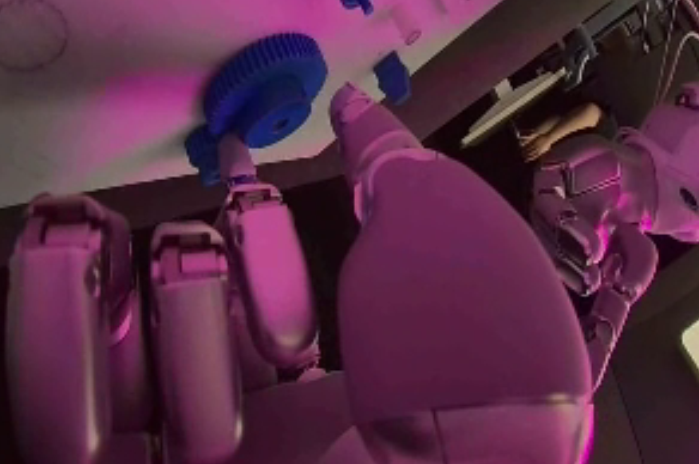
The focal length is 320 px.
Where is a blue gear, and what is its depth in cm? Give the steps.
Location: (264, 89)
Edge pixels: (212, 135), (320, 48)
Size in the image = √((320 - 212)² + (135 - 48)²) = 139 px
Actual size ≈ 5.6 cm
Depth = focal length × actual size / size in the image = 320 × 5.6 / 139 = 12.9 cm
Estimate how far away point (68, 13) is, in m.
0.06
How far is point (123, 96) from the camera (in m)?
0.10
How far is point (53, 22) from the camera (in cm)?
6.2
